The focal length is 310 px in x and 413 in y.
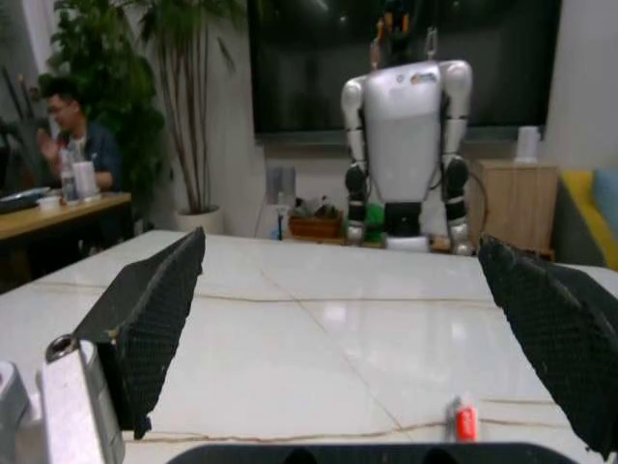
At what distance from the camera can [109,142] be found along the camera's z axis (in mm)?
2154

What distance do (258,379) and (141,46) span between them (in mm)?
2604

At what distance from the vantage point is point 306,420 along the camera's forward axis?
1.251 ft

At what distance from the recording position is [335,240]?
85.82 inches

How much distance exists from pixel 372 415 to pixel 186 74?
8.059 feet

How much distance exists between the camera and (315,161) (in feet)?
8.04

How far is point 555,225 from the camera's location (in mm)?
1858

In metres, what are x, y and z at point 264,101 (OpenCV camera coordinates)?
(-0.320, -0.715, 2.358)

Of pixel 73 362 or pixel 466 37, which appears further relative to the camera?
pixel 466 37

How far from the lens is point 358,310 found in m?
0.59

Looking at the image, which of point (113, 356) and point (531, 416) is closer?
point (113, 356)

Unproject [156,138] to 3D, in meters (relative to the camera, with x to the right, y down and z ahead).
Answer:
(-1.342, -0.604, 2.798)

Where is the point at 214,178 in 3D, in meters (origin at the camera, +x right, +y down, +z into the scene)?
(-0.813, -0.336, 2.773)

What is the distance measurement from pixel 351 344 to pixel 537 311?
0.43 m

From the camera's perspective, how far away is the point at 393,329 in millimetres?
538

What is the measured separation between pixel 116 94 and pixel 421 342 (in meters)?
2.52

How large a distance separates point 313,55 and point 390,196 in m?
1.55

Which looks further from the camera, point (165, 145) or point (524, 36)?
point (165, 145)

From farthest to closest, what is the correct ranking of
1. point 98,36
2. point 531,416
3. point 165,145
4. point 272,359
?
point 165,145
point 98,36
point 272,359
point 531,416

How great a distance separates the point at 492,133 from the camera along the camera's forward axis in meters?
1.93

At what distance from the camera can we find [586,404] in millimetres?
75

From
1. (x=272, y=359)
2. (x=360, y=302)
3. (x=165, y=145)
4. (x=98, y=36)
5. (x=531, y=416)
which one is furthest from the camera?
(x=165, y=145)

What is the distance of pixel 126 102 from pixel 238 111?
0.81 meters
